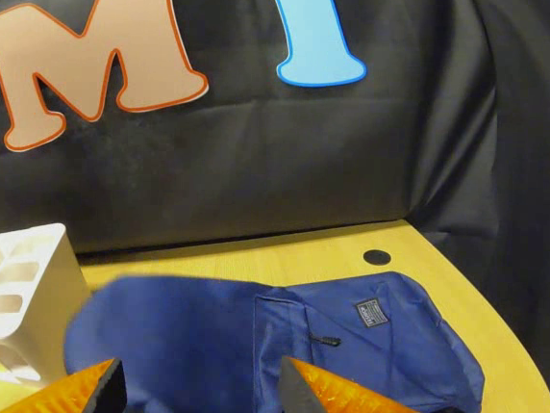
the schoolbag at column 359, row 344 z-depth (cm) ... 37.5
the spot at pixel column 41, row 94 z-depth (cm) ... 39.2
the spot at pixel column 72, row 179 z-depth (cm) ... 49.0
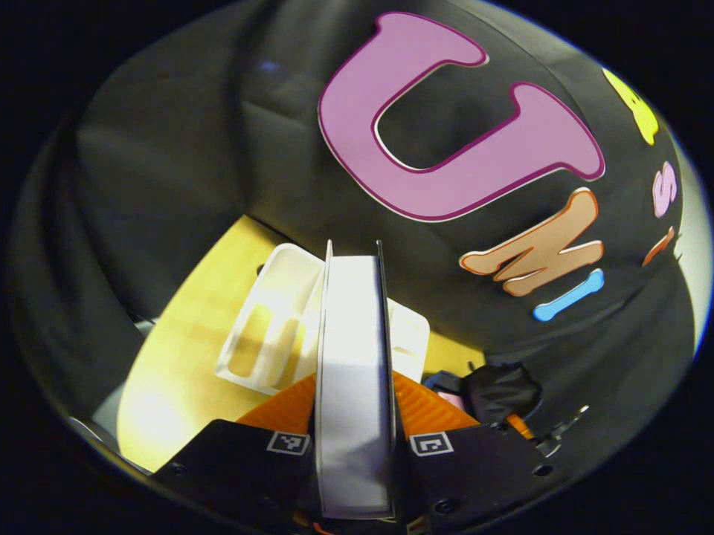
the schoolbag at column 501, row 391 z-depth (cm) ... 43.4
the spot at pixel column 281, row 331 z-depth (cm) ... 43.4
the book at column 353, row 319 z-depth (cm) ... 12.7
